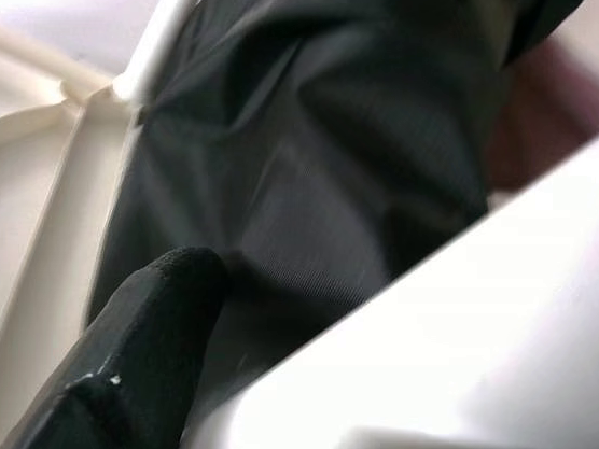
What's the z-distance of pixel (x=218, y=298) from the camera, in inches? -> 3.5 inches.
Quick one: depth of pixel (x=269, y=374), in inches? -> 3.0 inches.
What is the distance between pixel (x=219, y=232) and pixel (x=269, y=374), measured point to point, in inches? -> 1.8 inches.
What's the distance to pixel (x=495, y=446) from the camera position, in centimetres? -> 6.3 centimetres.
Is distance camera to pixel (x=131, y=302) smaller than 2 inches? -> No.
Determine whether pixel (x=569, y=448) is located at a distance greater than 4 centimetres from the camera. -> Yes.
